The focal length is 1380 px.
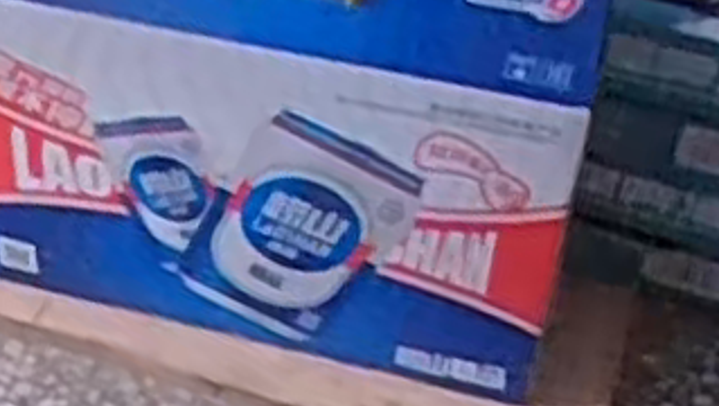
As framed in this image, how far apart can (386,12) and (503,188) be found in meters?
0.128

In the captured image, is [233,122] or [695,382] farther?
[695,382]

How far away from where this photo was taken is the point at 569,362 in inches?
40.18

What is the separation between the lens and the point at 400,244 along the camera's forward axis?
89.9 centimetres

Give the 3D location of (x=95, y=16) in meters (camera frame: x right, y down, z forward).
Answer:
(-0.162, -0.114, 0.836)

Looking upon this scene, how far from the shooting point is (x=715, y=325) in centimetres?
104.3

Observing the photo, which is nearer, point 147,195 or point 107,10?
point 107,10

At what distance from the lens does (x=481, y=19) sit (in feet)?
2.822

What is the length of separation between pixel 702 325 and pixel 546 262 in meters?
0.213

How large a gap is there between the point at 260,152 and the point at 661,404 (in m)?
0.344

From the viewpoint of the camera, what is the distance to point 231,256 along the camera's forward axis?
3.105 ft

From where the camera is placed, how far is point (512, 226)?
865 millimetres

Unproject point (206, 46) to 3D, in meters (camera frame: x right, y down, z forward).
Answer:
(-0.092, -0.095, 0.831)

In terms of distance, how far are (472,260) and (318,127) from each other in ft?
0.436

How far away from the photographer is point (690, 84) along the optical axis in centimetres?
91.7

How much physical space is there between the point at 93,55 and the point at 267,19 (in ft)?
0.370

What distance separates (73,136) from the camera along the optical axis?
0.909 metres

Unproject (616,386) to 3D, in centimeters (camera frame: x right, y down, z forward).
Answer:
(17.9, 12.8, 100.8)

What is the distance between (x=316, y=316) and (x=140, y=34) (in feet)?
0.813

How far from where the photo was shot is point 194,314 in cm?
100.4

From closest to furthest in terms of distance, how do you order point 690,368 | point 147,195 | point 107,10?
point 107,10 < point 147,195 < point 690,368

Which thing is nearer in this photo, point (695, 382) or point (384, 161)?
point (384, 161)

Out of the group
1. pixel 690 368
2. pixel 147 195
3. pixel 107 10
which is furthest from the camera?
pixel 690 368
